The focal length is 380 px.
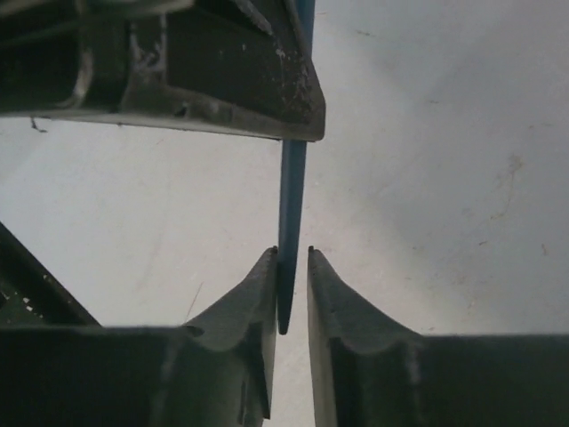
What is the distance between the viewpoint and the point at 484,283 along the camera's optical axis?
0.237 m

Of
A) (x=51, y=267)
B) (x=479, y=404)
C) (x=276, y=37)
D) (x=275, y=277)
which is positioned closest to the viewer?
(x=479, y=404)

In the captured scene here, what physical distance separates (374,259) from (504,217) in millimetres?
85

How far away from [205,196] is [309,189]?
68mm

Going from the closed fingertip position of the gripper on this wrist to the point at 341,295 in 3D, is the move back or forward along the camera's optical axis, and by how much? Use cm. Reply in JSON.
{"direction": "back", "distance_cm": 5.2}

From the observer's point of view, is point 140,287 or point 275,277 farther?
point 140,287

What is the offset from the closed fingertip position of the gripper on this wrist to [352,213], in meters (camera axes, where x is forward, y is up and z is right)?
(0.094, 0.017, 0.040)

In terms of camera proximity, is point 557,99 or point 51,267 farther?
point 51,267

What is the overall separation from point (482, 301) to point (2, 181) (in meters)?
0.330

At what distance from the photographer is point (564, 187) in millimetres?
229

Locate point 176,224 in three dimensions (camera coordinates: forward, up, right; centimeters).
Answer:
(25.6, -0.7, -7.1)

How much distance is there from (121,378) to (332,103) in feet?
0.756

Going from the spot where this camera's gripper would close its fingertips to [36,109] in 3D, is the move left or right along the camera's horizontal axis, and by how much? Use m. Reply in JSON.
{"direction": "left", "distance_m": 0.040}

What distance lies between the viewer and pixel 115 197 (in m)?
0.260

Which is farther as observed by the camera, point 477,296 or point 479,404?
point 477,296

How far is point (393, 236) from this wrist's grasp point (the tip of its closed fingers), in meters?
0.113

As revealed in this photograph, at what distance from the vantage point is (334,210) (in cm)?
24.5

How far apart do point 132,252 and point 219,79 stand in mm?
210

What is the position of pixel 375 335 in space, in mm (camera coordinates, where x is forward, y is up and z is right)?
(72, -23, 17)

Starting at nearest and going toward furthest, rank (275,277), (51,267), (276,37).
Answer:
(276,37) < (275,277) < (51,267)

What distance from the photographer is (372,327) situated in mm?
76

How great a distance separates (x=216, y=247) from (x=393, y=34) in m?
0.176

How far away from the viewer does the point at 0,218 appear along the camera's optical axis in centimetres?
26.9

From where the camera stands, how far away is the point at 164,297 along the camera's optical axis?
0.259 metres

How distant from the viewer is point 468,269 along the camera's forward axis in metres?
0.237

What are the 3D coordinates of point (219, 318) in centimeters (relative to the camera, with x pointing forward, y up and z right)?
(8.3, -2.3, -1.4)

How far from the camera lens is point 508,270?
0.770 feet
